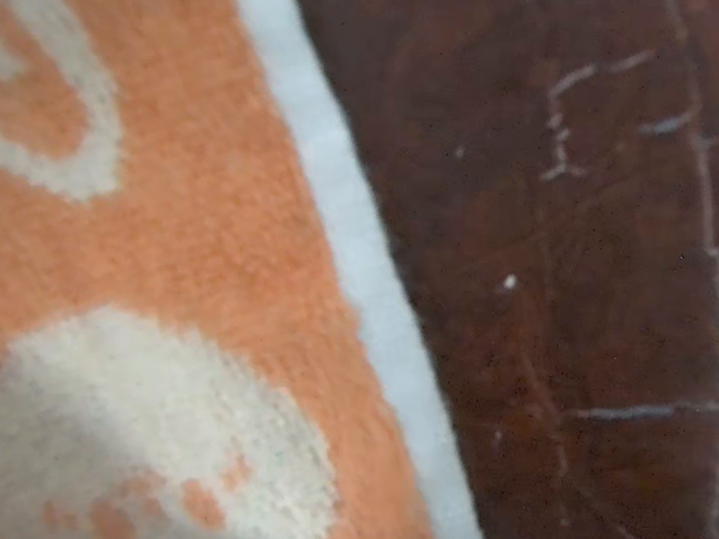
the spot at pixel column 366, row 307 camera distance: 81 millimeters.
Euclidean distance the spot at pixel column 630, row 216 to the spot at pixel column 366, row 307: 34 millimeters.
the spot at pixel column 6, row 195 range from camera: 91 millimeters.
